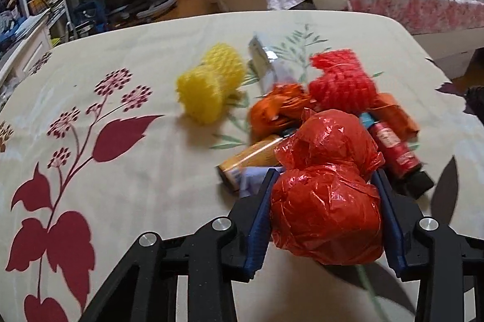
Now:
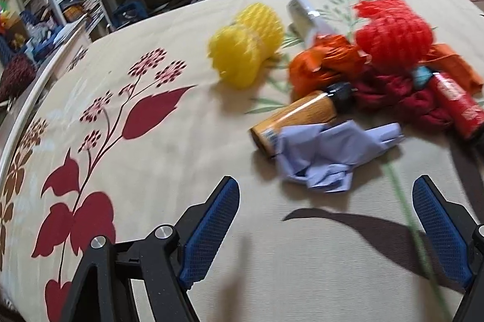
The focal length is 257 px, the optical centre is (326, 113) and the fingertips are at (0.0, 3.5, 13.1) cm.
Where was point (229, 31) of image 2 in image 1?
[198, 72]
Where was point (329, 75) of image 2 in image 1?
[285, 122]
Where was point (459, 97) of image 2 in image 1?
[394, 145]
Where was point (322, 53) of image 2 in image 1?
[280, 102]
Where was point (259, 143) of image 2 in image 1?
[225, 179]
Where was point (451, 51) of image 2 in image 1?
[392, 100]
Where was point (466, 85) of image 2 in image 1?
[402, 133]
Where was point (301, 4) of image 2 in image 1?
[261, 46]
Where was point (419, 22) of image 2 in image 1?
[366, 80]
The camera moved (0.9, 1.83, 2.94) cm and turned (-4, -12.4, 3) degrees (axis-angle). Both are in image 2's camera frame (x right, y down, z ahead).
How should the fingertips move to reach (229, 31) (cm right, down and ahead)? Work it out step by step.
Match in image 1: (198, 72)
Lens distortion: too large to triangulate
Depth ≈ 16.7 cm
Right of the camera ≈ -6.9 cm
Down from the camera ≈ -5.8 cm
From the fingertips = (right, down, depth) - fingertips = (-6.9, -5.8, 16.7) - (0.0, 3.5, 13.1) = (-6.9, -9.3, 3.6) cm
Would the fingertips close on that exact spot? no
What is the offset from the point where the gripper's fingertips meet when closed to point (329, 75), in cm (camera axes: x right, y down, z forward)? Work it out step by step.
Match in image 1: (285, 122)
Lens distortion: small
Without the rotation = (285, 122) rotated by (4, 12.4, -3) degrees = (341, 105)
Shift in y = 105 - 75 = 30 px
Pixels from centre = 105 - 113 = -8 px
Depth = (focal length × move down - pixels from centre × move ahead) / shift = (257 × 1.83 - (-8) × 2.94) / 30 = (470.31 - (-23.52)) / 30 = 493.83 / 30 = 16.5 cm
Right of the camera = (x - centre x) × depth / focal length = (329 - 326) × 16.5 / 257 = 0.2 cm
Down from the camera = (y - centre y) × depth / focal length = (75 - 113) × 16.5 / 257 = -2.4 cm
From the fingertips = (right, down, depth) - fingertips = (0.2, -2.4, 16.5) - (0.0, 3.5, 13.1) = (0.2, -5.9, 3.4) cm
Would the fingertips close on that exact spot? no
